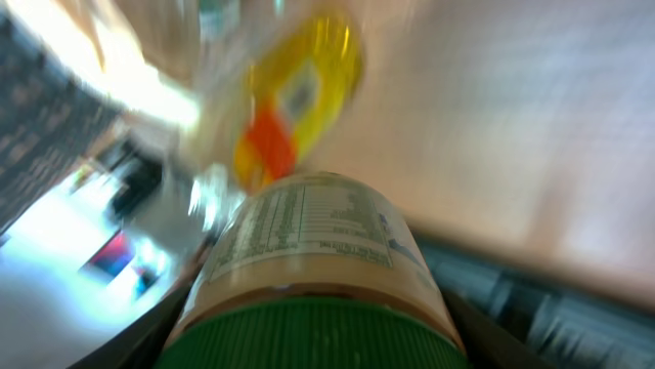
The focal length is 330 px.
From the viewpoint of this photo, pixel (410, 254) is 0.083 m away.
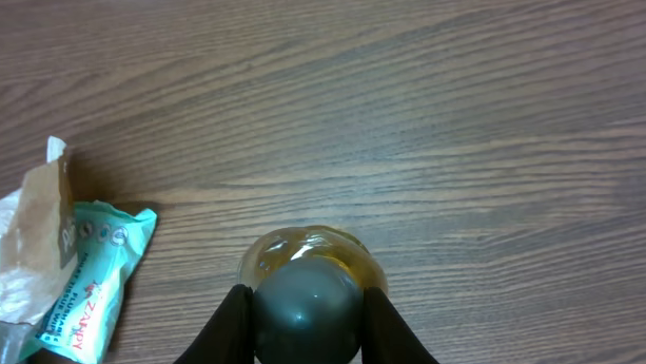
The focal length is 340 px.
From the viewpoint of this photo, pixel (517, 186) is 0.268 m away.
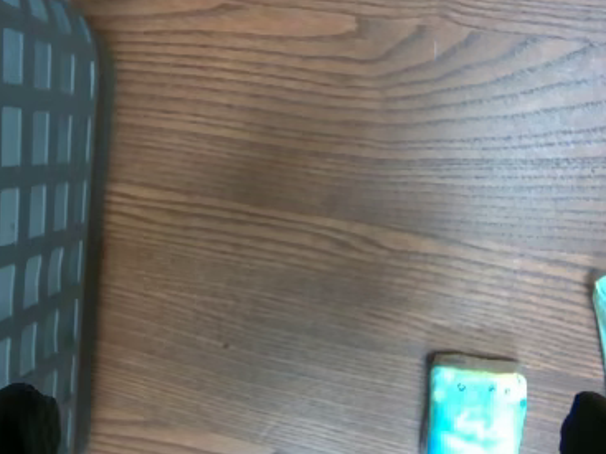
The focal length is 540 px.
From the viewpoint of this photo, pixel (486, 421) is 0.305 m away.
